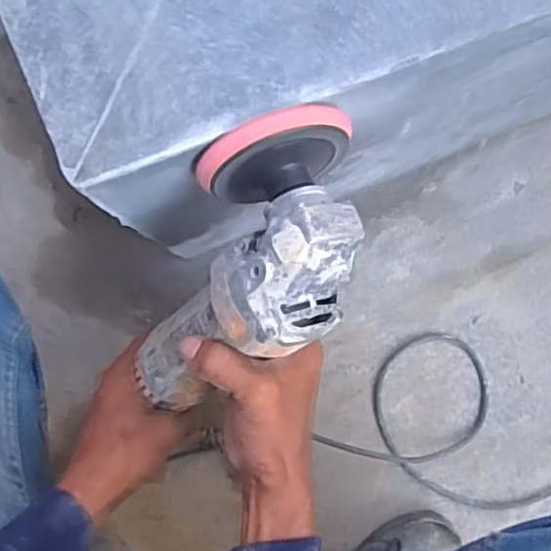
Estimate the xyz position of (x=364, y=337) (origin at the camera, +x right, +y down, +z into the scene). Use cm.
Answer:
(10.8, 7.2, 73.5)

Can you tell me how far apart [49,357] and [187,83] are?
435 millimetres

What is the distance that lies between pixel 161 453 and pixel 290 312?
0.606ft

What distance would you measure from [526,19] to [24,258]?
592 mm

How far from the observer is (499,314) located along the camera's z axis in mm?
740

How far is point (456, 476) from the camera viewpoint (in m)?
0.725

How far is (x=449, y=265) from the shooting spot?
2.442 ft

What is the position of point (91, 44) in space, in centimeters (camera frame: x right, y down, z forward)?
(-9.7, -12.6, 35.3)

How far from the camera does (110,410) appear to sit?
0.496 m

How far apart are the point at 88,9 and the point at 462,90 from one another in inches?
10.45

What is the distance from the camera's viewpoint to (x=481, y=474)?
0.726 metres

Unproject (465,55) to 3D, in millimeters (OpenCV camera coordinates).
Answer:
(117, -133, 371)

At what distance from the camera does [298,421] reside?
0.405 metres

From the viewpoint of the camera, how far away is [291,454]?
0.401 metres

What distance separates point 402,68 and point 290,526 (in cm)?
28.5

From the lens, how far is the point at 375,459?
71.9 cm

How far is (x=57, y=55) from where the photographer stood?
35.3cm
